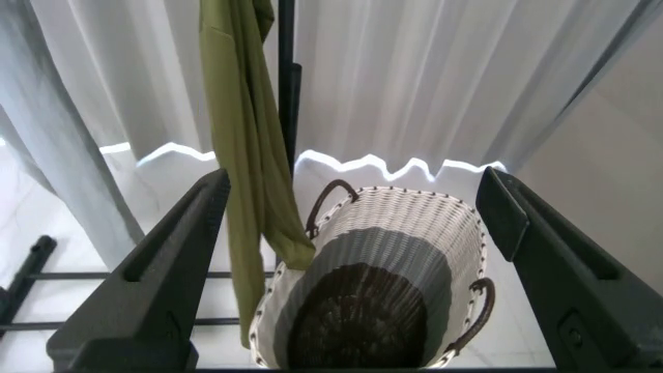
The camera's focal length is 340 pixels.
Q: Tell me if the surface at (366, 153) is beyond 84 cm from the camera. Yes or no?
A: yes
